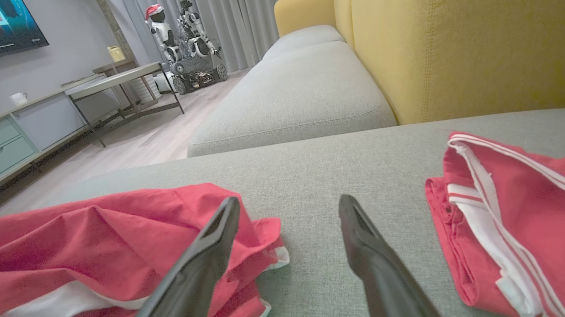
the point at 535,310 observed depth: 0.13 m.
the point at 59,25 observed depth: 2.56 m.
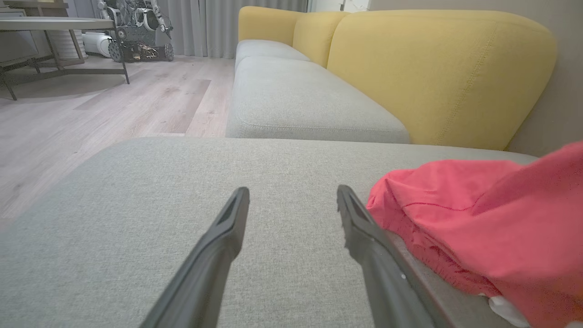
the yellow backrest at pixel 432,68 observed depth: 0.67 m.
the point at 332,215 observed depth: 0.27 m.
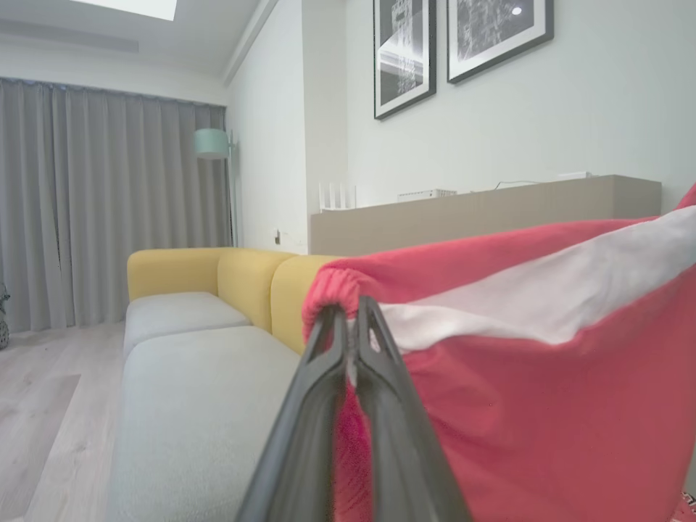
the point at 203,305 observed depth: 2.15 m.
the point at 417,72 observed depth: 1.57 m.
